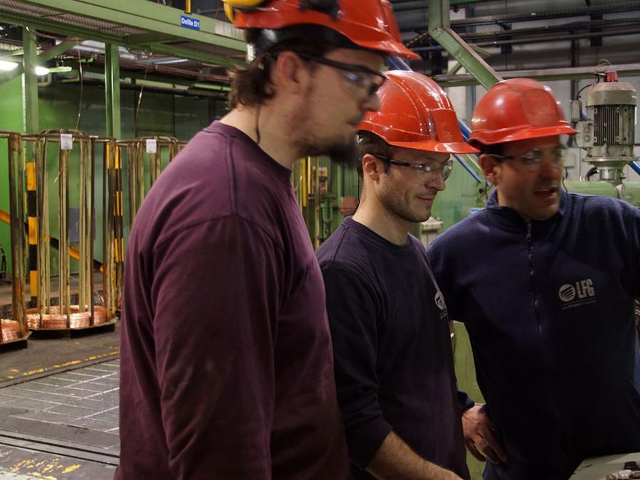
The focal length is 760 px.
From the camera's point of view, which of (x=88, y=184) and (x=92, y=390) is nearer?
(x=92, y=390)

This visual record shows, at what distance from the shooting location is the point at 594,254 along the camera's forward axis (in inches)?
84.6

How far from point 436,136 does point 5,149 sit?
10596 millimetres

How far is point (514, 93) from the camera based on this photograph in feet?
7.58

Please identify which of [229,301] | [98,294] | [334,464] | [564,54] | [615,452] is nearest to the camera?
[229,301]

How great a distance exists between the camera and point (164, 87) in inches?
519

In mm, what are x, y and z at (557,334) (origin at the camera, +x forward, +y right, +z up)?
(2115, 672, -267)

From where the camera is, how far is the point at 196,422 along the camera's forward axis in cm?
111

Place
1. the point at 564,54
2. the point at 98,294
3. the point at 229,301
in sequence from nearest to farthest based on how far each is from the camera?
the point at 229,301 → the point at 98,294 → the point at 564,54

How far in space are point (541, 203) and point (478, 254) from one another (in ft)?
0.78

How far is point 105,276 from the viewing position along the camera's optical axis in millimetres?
8092

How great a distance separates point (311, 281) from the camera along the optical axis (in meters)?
1.32

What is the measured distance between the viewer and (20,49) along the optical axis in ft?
33.8

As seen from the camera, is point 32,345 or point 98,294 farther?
point 98,294

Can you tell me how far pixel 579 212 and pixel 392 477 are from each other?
1019 mm

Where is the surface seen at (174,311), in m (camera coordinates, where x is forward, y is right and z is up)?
(1.11, -0.21, -0.10)

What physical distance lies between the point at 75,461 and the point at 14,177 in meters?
3.39

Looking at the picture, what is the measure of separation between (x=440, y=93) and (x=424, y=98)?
100mm

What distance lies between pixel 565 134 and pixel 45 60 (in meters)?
7.96

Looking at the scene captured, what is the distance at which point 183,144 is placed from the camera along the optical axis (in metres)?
8.61

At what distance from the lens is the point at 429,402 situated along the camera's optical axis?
1.81m

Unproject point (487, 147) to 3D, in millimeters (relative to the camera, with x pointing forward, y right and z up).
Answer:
(2312, 515, 284)

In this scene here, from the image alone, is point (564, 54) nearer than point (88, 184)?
No
